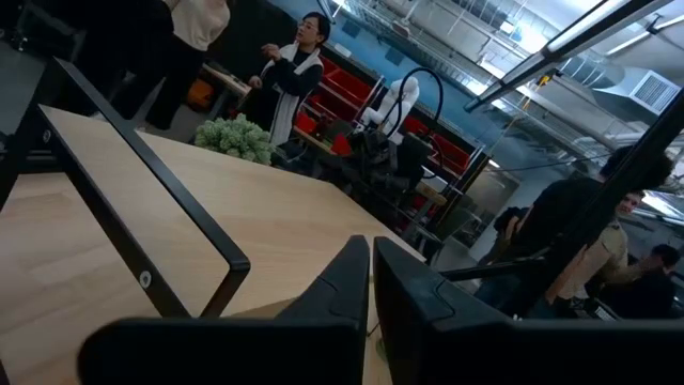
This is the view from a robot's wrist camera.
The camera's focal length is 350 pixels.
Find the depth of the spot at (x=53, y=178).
approximately 15.4 in
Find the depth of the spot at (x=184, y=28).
approximately 99.4 in
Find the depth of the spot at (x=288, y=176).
approximately 17.2 in
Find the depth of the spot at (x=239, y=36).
approximately 161.0 in
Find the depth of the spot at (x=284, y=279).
approximately 8.3 in
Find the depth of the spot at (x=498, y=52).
approximately 170.7 in
